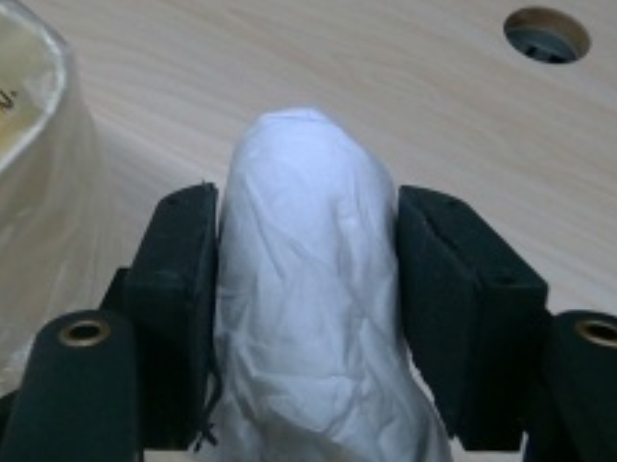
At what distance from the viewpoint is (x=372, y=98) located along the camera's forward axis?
1.086 ft

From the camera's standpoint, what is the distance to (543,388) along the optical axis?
0.246 ft

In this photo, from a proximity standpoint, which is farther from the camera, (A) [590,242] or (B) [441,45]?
(B) [441,45]

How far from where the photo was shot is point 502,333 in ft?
0.248

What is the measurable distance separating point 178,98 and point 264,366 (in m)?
0.261

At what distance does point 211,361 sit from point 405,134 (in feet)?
0.821

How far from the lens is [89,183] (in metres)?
0.160

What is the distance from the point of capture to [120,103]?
0.317 metres

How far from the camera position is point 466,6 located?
1.226 ft

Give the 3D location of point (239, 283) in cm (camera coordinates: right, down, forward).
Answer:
(-1.1, 0.8, 9.0)

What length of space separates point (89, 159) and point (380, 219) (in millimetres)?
91

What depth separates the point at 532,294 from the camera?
0.074m

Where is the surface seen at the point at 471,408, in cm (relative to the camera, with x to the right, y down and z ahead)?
(2.0, 2.2, 7.9)

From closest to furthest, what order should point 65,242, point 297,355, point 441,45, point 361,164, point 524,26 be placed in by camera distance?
point 297,355, point 361,164, point 65,242, point 441,45, point 524,26

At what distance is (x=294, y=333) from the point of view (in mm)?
86

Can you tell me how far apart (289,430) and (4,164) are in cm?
8.3

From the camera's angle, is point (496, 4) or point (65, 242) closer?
point (65, 242)

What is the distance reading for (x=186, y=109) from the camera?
1.041 ft

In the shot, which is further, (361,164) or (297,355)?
(361,164)

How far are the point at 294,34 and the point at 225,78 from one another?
54mm

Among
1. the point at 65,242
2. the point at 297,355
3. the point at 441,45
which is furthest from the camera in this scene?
the point at 441,45

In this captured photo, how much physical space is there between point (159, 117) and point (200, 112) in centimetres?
2.2

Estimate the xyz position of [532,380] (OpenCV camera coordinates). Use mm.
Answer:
(27, 18, 78)
